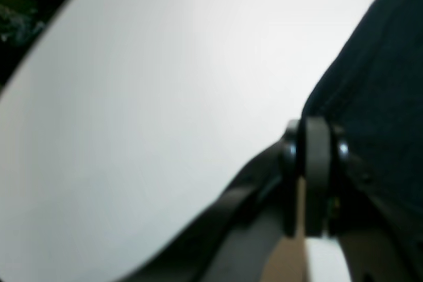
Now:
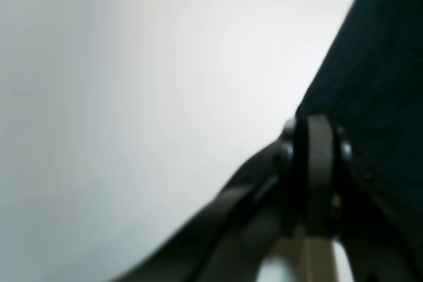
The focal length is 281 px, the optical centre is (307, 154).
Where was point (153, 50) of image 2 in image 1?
[235, 101]
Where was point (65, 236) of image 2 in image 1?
hidden
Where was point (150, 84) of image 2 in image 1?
[235, 127]
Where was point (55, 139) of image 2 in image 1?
[172, 173]
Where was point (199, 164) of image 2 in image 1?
hidden
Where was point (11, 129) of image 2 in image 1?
[141, 168]
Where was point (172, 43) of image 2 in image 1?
[248, 93]
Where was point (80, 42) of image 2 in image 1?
[183, 99]
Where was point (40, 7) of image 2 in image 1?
[153, 77]
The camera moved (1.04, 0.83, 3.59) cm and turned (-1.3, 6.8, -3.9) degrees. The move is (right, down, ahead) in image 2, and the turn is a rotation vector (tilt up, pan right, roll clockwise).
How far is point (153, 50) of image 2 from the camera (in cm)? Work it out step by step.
Match in image 1: (235, 101)
Lens distortion: small
Corrected for the turn = (235, 101) rotated by (1.3, -6.8, 3.9) degrees = (202, 86)
Parallax in x = 202 - 153 = 49 px
Pixels from centre = 202 - 307 = -105 px
Depth = (focal length * move right - pixels from centre * move ahead) / parallax = (281 * 1.04 - (-105) * 3.59) / 49 = (292.24 - (-376.95)) / 49 = 669.19 / 49 = 13.7 cm
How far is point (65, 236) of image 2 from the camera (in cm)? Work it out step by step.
Match in image 1: hidden, so can't triangulate
Estimated depth: about 12.3 cm
